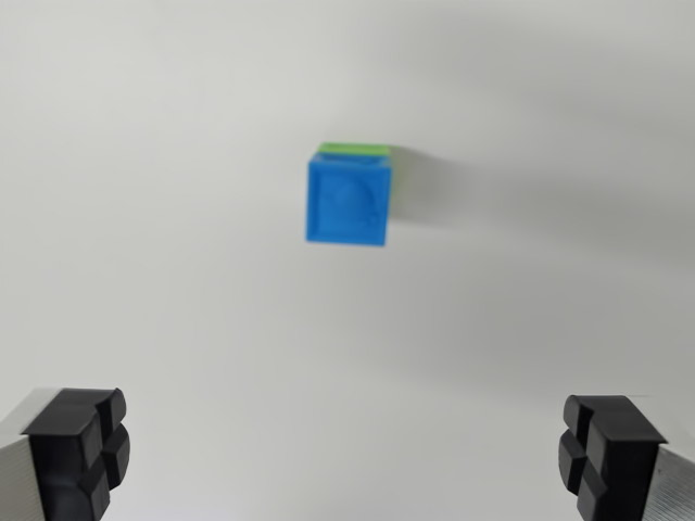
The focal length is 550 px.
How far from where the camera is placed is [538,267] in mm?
481

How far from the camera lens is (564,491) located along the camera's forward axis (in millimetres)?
549

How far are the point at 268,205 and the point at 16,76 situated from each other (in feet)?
0.721

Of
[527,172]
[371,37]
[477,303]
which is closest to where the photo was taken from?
[371,37]

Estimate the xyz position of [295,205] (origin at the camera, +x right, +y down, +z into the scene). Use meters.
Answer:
(-0.051, -0.048, 0.466)

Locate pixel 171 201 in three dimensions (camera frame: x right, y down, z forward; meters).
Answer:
(-0.156, -0.051, 0.465)

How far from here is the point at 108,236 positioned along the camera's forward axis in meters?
0.475

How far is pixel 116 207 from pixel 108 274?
6.1cm

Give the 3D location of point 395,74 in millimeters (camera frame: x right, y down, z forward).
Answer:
(31, -148, 435)

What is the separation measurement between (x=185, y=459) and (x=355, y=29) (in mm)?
423

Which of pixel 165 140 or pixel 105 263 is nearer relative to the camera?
pixel 165 140

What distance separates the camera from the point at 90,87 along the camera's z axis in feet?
1.441

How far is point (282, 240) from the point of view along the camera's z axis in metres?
0.475

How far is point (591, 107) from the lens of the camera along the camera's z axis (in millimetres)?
442

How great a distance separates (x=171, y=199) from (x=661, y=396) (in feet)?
1.574

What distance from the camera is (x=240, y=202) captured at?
1.526 ft

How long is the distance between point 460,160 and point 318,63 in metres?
0.138

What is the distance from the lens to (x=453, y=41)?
42.8 centimetres

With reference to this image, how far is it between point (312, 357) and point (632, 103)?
13.53 inches

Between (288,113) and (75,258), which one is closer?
(288,113)

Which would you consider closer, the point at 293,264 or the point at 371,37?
the point at 371,37

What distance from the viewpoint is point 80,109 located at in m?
0.444

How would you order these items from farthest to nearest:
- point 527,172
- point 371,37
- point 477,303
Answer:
point 477,303 → point 527,172 → point 371,37
